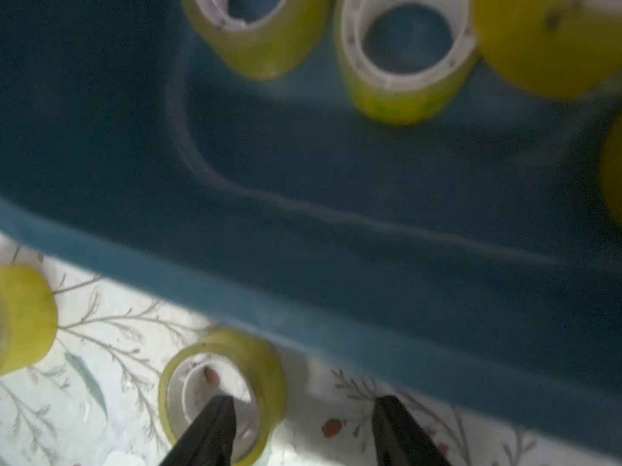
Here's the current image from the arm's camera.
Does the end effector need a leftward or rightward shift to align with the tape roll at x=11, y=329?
left
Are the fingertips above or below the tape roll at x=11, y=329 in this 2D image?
below
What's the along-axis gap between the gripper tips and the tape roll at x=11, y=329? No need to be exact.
3 cm
